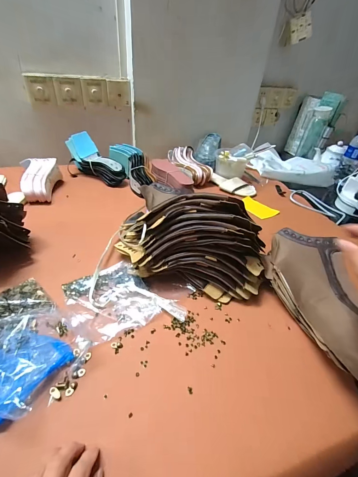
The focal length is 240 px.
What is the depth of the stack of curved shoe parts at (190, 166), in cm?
89.7
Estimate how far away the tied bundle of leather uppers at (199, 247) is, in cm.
49.1
